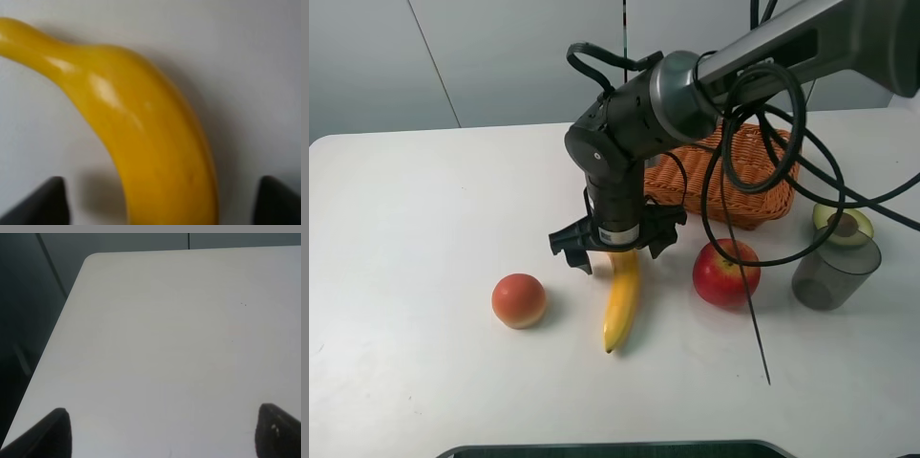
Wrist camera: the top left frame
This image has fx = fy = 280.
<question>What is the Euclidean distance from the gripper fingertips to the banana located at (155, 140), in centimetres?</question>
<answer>Looks like 3.7 cm.</answer>
